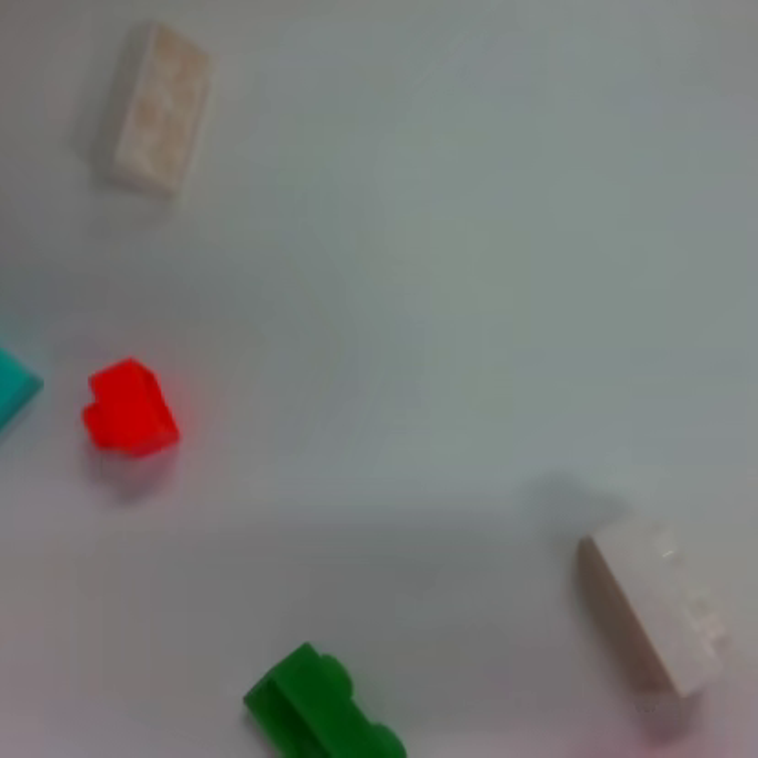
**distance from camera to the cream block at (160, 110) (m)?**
Roughly 0.227 meters from the viewpoint.

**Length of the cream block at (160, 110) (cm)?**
About 3.2 centimeters, I think.

